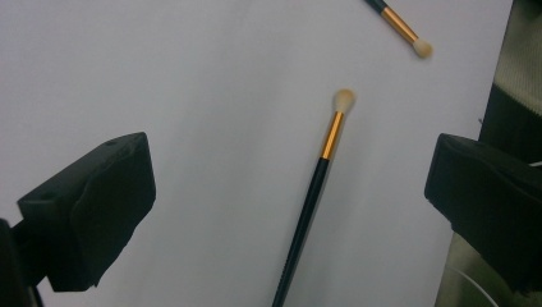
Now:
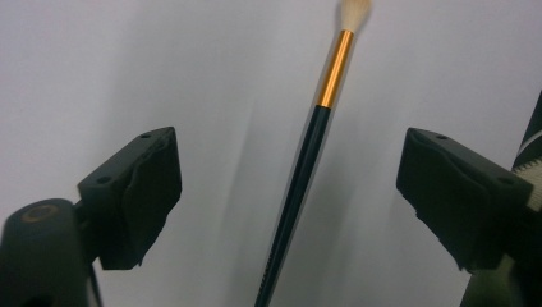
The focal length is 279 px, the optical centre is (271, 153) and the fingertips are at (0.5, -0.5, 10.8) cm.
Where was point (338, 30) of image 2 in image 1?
[333, 111]
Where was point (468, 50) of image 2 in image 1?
[422, 126]
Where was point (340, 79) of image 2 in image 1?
[336, 141]
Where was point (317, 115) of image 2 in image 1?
[320, 164]
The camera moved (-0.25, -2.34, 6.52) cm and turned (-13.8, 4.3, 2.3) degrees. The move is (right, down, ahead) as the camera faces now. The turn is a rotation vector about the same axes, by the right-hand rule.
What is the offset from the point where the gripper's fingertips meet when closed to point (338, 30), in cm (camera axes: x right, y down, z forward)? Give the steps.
Same point in image 1: (333, 111)
Lens distortion: small
With the camera's turn undone = (333, 111) rotated by (13.8, -4.3, -2.3) degrees = (312, 37)
Disparity in x = 312 - 338 = -26 px
Pixels from centre = 312 - 271 = 41 px
Depth = (focal length * move right - pixels from centre * move ahead) / disparity = (279 * (-0.25) - 41 * 6.52) / (-26) = (-69.75 - 267.32) / (-26) = -337.07 / (-26) = 13.0 cm
Right of the camera = (x - centre x) * depth / focal length = (338 - 271) * 13.0 / 279 = 3.1 cm
Down from the camera = (y - centre y) * depth / focal length = (30 - 153) * 13.0 / 279 = -5.7 cm
Offset = (right, down, depth) - fingertips = (3.1, -5.7, 13.0) - (0.5, -0.5, 10.8) = (2.6, -5.2, 2.2) cm
If I closed now, would that point be between the fingertips? no
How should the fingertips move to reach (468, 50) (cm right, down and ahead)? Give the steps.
Same point in image 1: (422, 126)
Lens distortion: small
With the camera's turn undone = (422, 126) rotated by (13.8, -4.3, -2.3) degrees = (401, 52)
Disparity in x = 401 - 468 = -67 px
Pixels from centre = 401 - 271 = 130 px
Depth = (focal length * move right - pixels from centre * move ahead) / disparity = (279 * (-0.25) - 130 * 6.52) / (-67) = (-69.75 - 847.6) / (-67) = -917.35 / (-67) = 13.7 cm
Right of the camera = (x - centre x) * depth / focal length = (468 - 271) * 13.7 / 279 = 9.7 cm
Down from the camera = (y - centre y) * depth / focal length = (50 - 153) * 13.7 / 279 = -5.1 cm
Offset = (right, down, depth) - fingertips = (9.7, -5.1, 13.7) - (0.5, -0.5, 10.8) = (9.2, -4.6, 2.9) cm
If I closed now, would that point be between the fingertips? no
